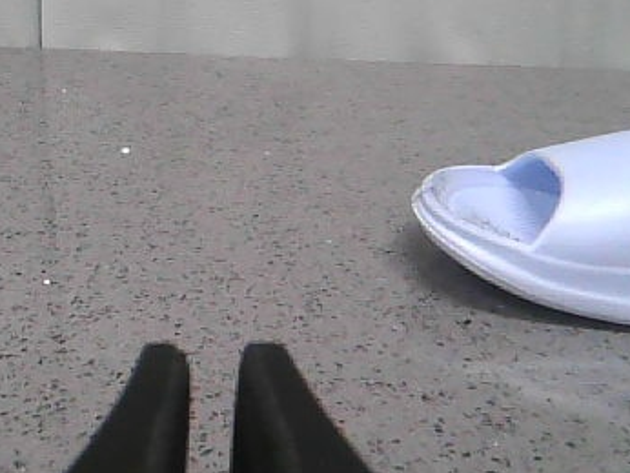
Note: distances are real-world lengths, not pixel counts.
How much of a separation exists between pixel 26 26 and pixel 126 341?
0.375m

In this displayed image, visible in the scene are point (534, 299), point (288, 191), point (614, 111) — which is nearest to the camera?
point (534, 299)

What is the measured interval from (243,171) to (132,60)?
0.665 ft

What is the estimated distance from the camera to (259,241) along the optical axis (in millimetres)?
373

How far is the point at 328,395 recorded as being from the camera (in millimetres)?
283

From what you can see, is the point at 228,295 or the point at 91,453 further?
the point at 228,295

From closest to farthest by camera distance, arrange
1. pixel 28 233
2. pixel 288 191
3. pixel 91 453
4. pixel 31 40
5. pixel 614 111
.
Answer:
pixel 91 453
pixel 28 233
pixel 288 191
pixel 614 111
pixel 31 40

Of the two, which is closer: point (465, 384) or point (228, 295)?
point (465, 384)

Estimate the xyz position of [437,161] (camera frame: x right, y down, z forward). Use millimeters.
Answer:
(63, -39, 470)

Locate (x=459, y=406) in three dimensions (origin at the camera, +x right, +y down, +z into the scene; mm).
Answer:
(43, 51, 284)

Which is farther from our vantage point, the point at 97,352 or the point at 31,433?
the point at 97,352

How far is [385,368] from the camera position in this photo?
29.8cm

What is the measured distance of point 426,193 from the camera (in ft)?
1.141

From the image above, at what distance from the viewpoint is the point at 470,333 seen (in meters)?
0.322

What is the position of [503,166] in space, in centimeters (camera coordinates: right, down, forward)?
(8.0, -3.1, 39.6)

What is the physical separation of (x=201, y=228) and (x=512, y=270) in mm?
129

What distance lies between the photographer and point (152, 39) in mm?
612

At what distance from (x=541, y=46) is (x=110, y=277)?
0.410 metres

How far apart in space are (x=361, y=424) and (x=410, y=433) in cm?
1.4

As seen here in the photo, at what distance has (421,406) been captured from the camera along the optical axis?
28.3 centimetres

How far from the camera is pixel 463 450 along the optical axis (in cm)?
26.6

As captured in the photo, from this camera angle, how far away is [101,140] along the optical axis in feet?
1.523

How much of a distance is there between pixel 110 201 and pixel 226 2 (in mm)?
257
